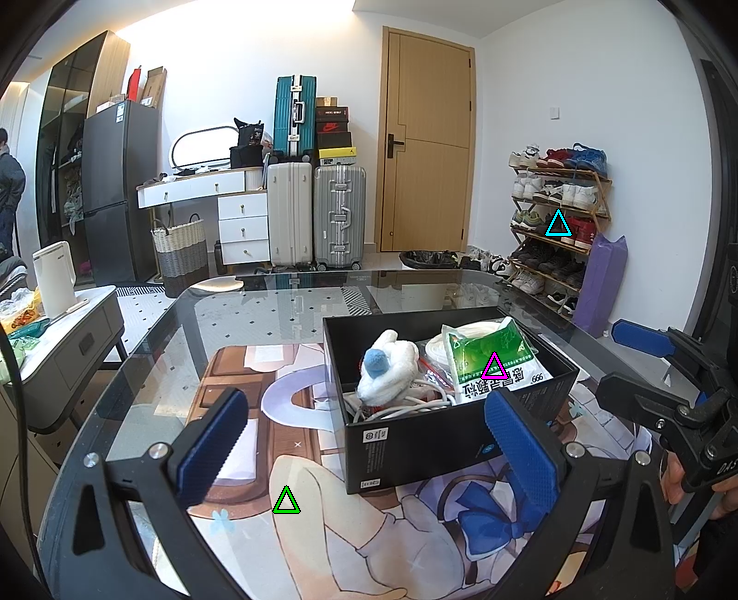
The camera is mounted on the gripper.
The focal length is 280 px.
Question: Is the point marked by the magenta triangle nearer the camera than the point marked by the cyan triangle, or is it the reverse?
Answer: The point marked by the magenta triangle

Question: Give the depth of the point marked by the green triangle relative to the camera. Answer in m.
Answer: 0.15 m

